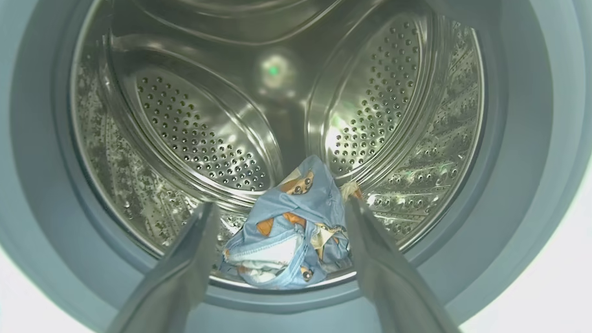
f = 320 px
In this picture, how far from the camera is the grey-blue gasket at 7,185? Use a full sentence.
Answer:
Looking through the camera, the grey-blue gasket at 7,185 is about 5.7 in away.
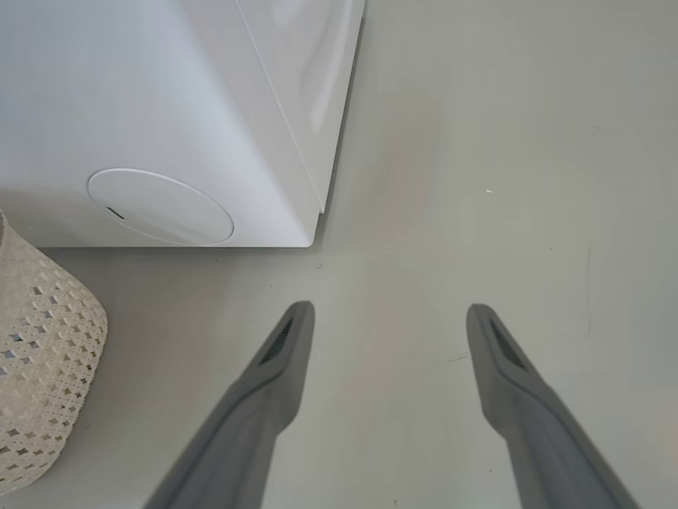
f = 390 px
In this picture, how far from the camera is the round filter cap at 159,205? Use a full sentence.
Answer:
Looking through the camera, the round filter cap at 159,205 is about 11.9 in away.
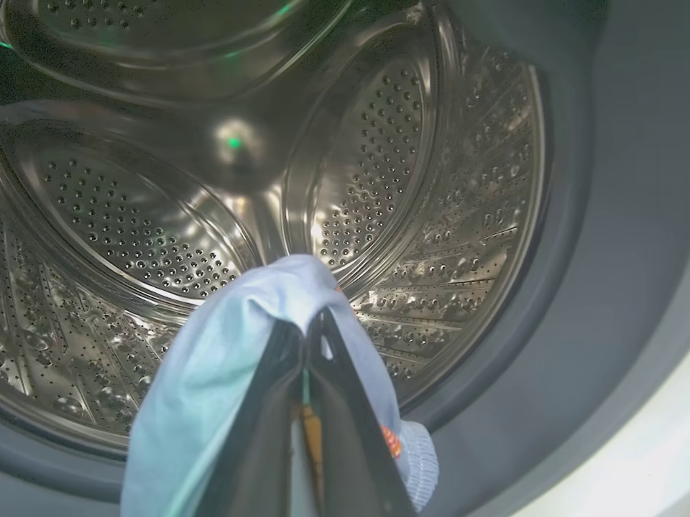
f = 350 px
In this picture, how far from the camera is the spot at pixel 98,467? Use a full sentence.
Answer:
Looking through the camera, the spot at pixel 98,467 is about 7.6 in away.
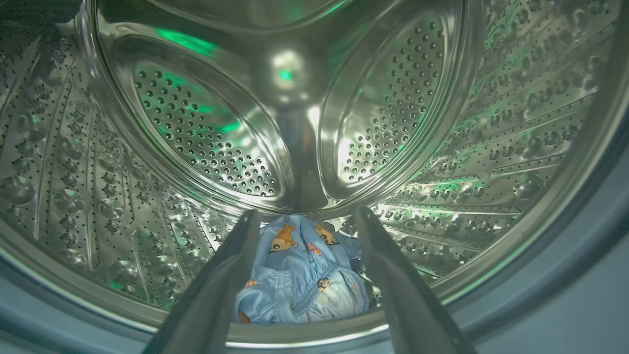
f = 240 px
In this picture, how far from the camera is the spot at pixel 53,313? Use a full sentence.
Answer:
Looking through the camera, the spot at pixel 53,313 is about 4.6 in away.
